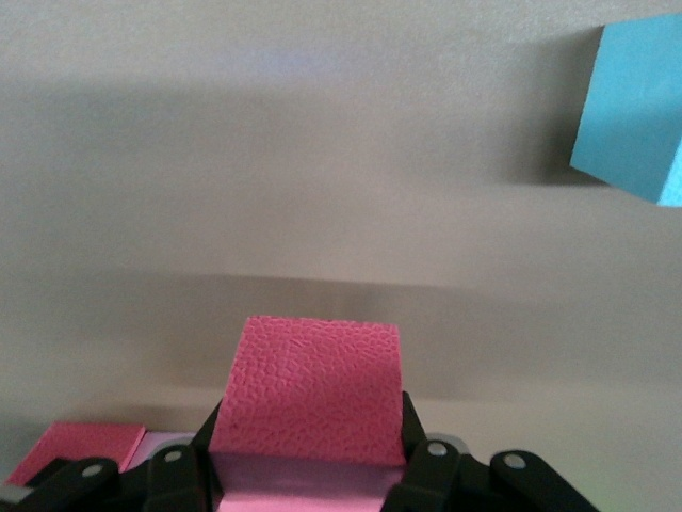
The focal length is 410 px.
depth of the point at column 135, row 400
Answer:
255mm.
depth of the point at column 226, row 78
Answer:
176mm.
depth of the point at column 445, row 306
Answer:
225mm.
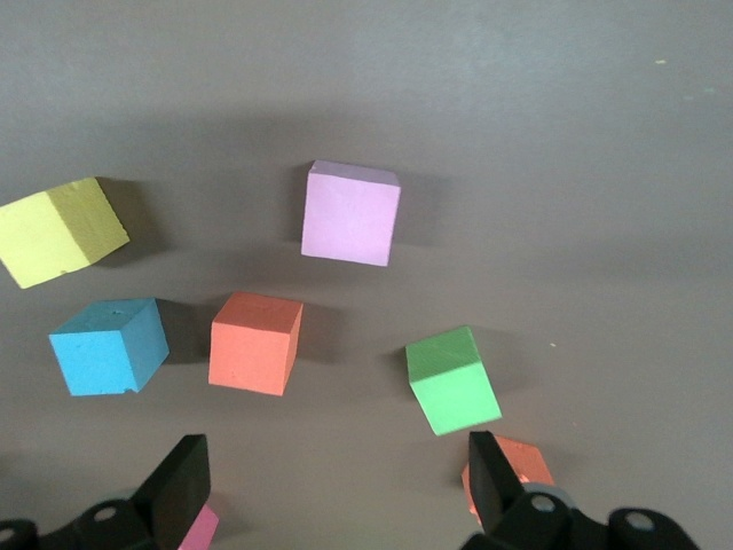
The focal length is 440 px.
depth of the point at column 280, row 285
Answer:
392mm.
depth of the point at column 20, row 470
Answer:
479mm.
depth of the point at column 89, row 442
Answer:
464mm.
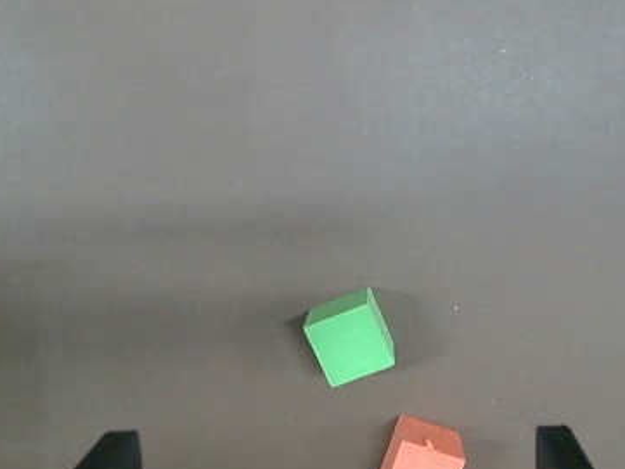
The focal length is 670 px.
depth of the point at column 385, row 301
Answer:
632mm.
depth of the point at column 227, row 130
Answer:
622mm.
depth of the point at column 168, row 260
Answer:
646mm.
